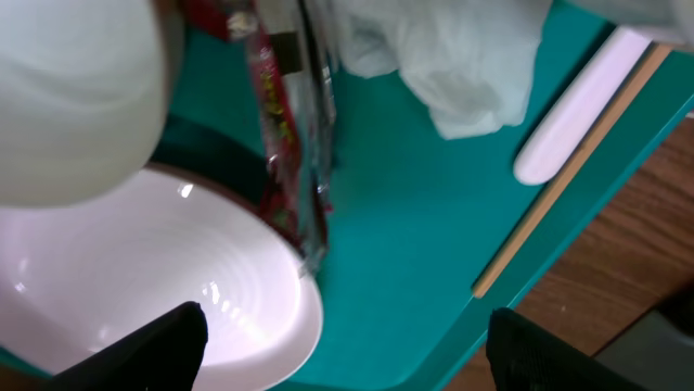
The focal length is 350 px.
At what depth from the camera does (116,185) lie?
111 mm

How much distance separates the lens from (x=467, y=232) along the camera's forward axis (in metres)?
0.189

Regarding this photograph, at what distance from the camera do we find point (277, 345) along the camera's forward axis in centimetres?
23.1

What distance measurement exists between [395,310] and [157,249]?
0.144 m

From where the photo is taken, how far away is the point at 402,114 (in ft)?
0.497

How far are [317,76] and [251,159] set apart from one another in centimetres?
5.6

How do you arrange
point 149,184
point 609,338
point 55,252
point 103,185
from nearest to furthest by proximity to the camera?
point 103,185
point 149,184
point 55,252
point 609,338

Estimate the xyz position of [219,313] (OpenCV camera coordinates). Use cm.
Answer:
(-8.1, 7.3, 22.0)

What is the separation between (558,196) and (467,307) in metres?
0.090

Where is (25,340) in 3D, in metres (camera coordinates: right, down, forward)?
(-0.195, 0.087, 0.211)

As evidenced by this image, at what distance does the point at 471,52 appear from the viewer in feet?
0.371

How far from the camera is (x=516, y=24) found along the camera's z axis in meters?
0.111

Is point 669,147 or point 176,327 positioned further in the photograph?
point 669,147

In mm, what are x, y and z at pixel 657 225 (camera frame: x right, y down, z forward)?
(173, 16, 195)

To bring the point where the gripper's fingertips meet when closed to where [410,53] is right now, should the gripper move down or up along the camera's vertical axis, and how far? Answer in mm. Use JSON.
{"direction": "up", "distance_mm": 80}

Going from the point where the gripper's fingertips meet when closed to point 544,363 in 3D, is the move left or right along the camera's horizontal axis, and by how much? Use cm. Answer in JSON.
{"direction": "right", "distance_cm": 4.0}

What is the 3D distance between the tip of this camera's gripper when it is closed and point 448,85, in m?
0.084

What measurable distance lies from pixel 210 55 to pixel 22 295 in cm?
19.0

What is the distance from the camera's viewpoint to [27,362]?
23.1cm

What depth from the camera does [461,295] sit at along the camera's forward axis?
21.7 centimetres

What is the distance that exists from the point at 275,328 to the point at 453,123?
169 mm

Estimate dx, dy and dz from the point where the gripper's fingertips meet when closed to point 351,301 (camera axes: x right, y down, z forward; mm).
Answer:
(3, 31, 122)

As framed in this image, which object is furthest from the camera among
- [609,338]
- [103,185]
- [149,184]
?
[609,338]

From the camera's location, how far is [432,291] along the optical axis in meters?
0.214

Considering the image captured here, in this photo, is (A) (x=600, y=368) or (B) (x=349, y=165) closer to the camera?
(A) (x=600, y=368)

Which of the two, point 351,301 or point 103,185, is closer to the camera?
point 103,185

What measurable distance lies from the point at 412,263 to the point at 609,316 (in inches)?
6.12
